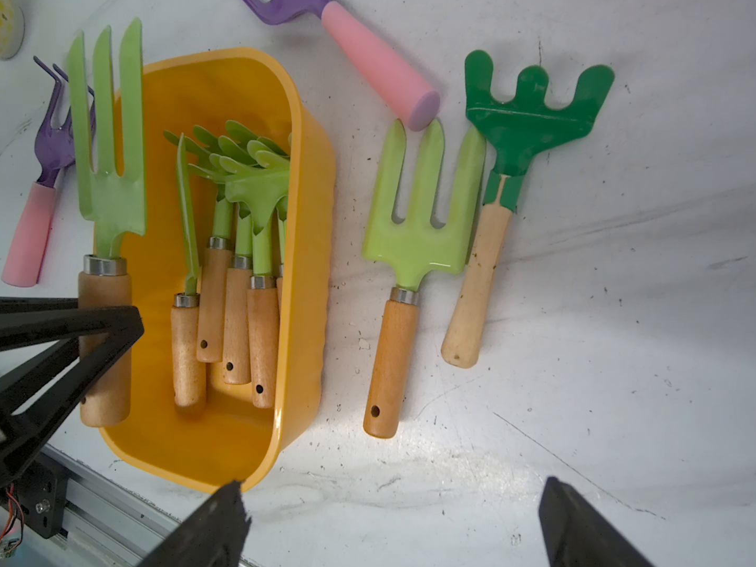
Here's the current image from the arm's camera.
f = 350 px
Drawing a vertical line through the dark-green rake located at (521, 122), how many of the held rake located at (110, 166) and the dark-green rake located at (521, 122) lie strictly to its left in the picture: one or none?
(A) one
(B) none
(A)
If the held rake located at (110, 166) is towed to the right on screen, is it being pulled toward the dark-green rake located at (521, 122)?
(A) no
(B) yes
(B)
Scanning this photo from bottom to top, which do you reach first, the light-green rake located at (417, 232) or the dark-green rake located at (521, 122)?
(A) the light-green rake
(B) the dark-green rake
(A)
